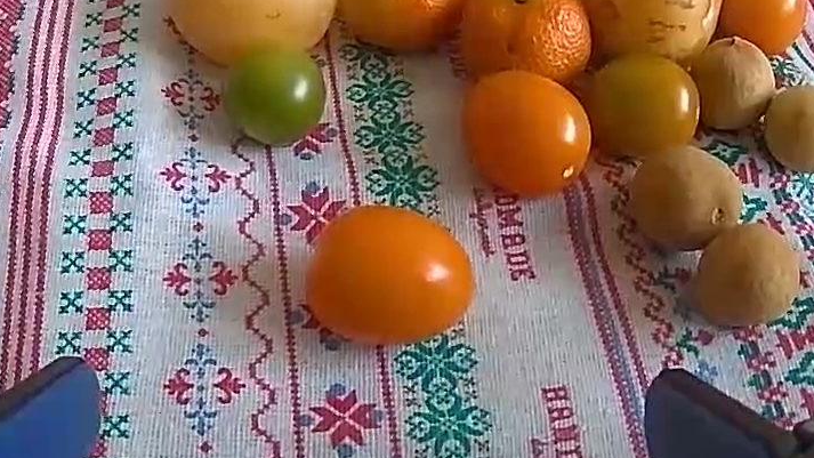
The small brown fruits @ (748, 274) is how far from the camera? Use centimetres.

18.7

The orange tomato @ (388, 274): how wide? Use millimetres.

38

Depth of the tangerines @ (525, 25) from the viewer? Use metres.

0.225

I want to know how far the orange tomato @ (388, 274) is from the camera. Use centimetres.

18.8

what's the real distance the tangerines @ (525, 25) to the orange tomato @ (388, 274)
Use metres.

0.082

